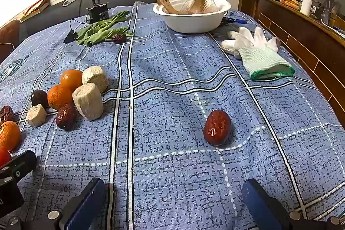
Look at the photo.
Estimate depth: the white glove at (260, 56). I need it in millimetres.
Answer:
185
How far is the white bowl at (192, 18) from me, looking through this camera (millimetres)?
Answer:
223
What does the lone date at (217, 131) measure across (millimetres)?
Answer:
21
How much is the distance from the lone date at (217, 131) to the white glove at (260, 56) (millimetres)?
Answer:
146
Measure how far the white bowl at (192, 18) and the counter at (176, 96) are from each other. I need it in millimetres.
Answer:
163
